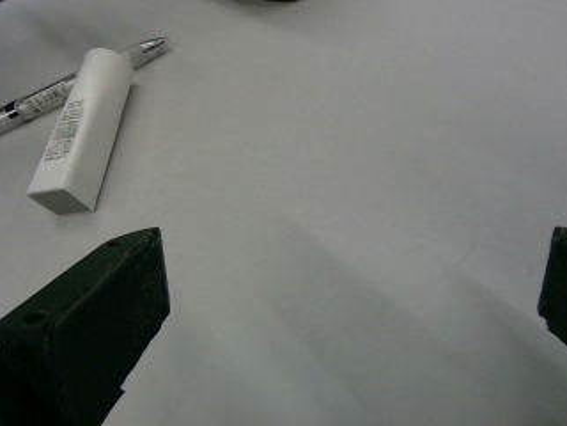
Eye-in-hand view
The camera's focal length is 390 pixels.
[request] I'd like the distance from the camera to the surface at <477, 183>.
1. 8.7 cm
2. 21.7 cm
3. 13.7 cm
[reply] 3. 13.7 cm
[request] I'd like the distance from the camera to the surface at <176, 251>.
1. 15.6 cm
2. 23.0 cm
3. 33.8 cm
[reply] 1. 15.6 cm
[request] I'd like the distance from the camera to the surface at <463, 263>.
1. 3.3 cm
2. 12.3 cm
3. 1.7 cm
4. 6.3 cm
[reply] 2. 12.3 cm
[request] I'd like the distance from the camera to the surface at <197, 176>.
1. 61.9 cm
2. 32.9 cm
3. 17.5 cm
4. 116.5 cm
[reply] 3. 17.5 cm
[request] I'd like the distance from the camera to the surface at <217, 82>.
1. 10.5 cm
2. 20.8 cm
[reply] 2. 20.8 cm
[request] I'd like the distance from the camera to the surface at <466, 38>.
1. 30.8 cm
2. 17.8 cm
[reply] 2. 17.8 cm
